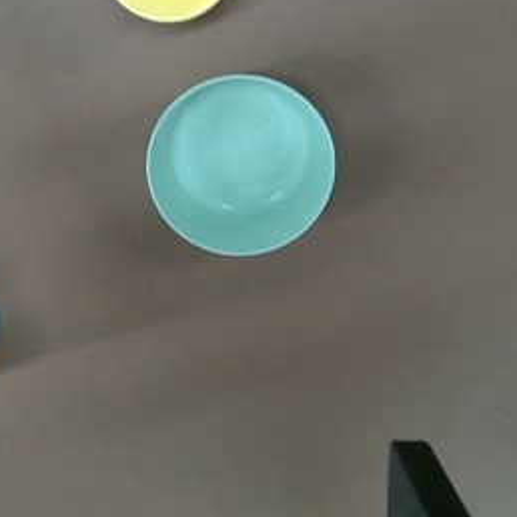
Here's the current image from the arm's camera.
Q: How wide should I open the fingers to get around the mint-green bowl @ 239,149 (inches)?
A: Roughly 4.8 in
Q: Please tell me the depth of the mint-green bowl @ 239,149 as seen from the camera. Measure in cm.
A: Roughly 52.9 cm
